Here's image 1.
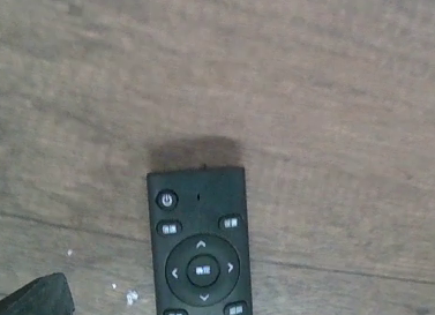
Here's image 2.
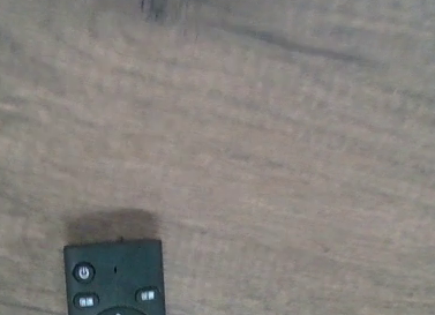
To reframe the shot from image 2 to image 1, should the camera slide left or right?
Left.
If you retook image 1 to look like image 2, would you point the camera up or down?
Up.
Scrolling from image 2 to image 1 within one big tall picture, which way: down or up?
Down.
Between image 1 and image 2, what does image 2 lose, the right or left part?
Left.
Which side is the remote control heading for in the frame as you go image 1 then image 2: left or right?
Left.
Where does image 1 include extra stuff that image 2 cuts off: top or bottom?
Bottom.
